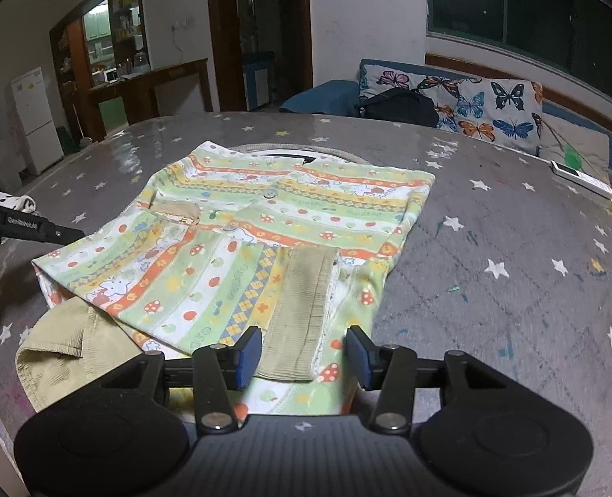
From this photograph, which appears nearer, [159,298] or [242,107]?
[159,298]

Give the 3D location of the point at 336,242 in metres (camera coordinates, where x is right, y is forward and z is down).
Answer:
(0.026, 0.253, -0.005)

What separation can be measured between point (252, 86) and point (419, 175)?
3194 millimetres

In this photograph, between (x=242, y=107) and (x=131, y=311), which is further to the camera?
(x=242, y=107)

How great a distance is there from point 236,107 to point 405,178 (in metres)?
2.56

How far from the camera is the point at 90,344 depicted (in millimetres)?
151

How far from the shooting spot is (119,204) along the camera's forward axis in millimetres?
330

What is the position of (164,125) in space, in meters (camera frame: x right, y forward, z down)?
(-0.343, 0.619, -0.302)

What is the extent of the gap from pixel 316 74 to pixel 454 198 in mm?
1989

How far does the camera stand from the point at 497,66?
62.32 inches

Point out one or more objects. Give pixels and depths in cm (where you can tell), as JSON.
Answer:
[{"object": "tan garment", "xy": [76, 341], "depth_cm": 14.7}, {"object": "grey star-patterned table", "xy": [503, 233], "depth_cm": 25.5}, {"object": "polka-dot cloth", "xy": [12, 200]}, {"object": "remote", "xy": [579, 180]}]

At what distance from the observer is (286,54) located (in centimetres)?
332.7

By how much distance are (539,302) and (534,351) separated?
5.2 centimetres

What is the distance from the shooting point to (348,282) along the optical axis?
0.19 metres

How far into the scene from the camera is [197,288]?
0.630 ft

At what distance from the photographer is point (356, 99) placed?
156.6 cm

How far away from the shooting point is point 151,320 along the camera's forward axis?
16.9 cm

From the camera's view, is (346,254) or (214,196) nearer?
(346,254)
